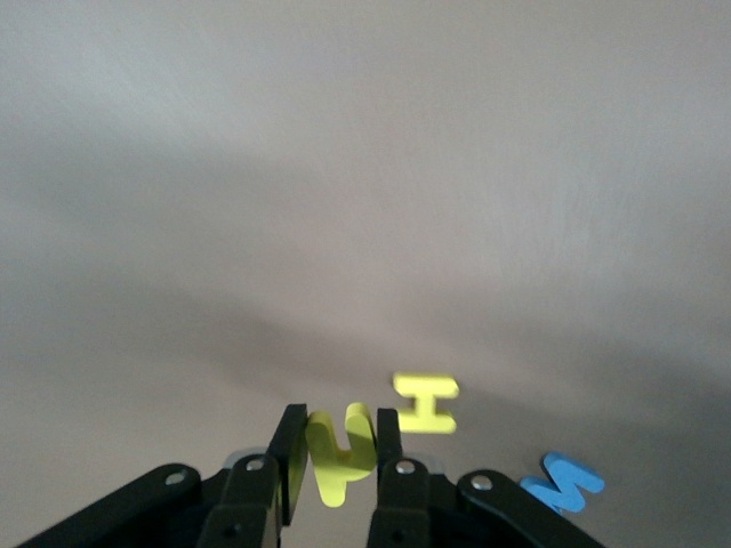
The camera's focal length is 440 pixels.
Who is nearer to the camera, the small yellow hooked letter seen at 340,451 or the point at 533,459?
=> The small yellow hooked letter seen at 340,451.
Find the distance between the small yellow hooked letter seen at 340,451 and the point at 533,459. (Unit: inches)
=> Roughly 5.4 inches.
What distance is the point at 681,307 from the camera at? (Unit: inches)
=> Roughly 8.8 inches.
In this picture, how far from the camera is the point at 624,174? (Unit: inches)
=> Roughly 8.4 inches.
Which is more close to camera, the point at 227,38 or the point at 649,444?
=> The point at 227,38.
Find the depth of the point at 206,348. (Unit: inches)
=> Roughly 9.2 inches.
Report the depth value at the point at 64,457. (Unit: inches)
=> Roughly 9.8 inches.
